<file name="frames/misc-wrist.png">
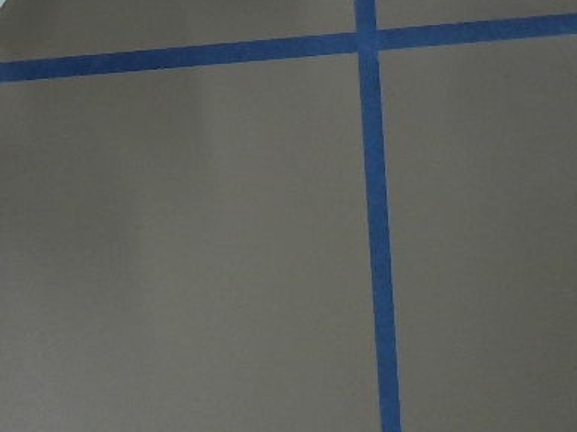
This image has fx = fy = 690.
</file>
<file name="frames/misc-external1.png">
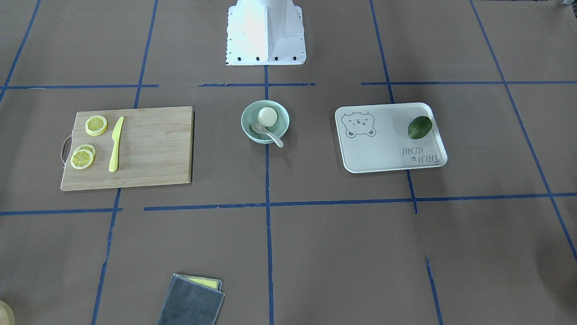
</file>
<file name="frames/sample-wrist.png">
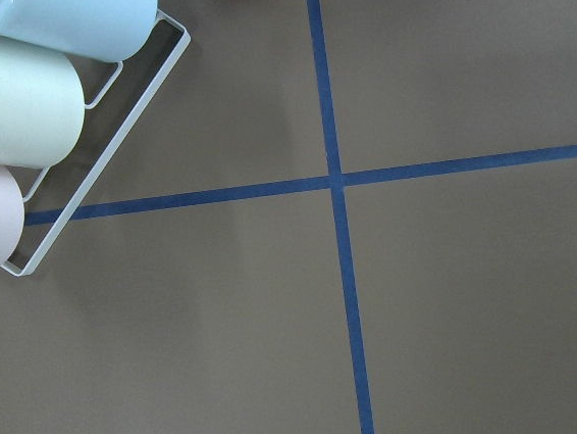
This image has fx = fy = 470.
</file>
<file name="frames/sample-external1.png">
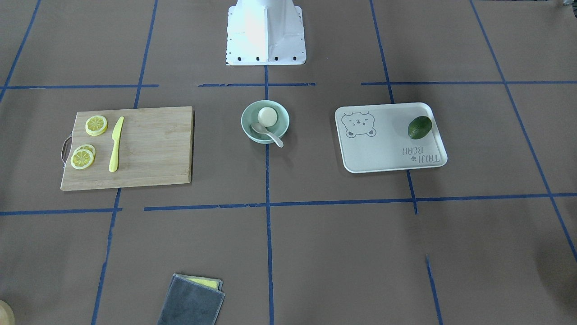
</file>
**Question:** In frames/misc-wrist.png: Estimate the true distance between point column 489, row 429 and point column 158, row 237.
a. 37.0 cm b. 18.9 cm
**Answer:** b

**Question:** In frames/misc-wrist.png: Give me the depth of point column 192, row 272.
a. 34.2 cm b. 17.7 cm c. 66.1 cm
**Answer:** a

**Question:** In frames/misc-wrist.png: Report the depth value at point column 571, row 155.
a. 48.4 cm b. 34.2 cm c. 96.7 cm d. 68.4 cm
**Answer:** b

